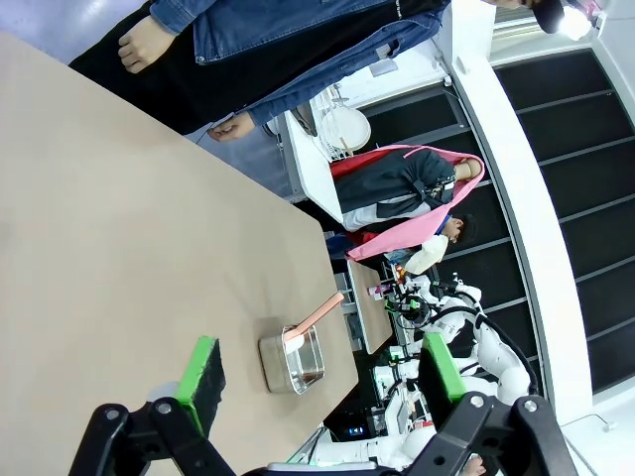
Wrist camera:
Question: Which has more distance from the camera: point (139, 390) or point (542, 305)?
Answer: point (542, 305)

Question: Tell me how far into the scene point (352, 399) sits, measured from the camera. In metres, please. Roughly is fine.
Answer: 2.0

Question: Where along the depth axis is point (357, 302), counting from the camera? In metres, please. Roughly is fine.
Answer: 2.1

Question: Which lies at the greater depth: point (522, 61) or point (350, 229)?
Answer: point (522, 61)

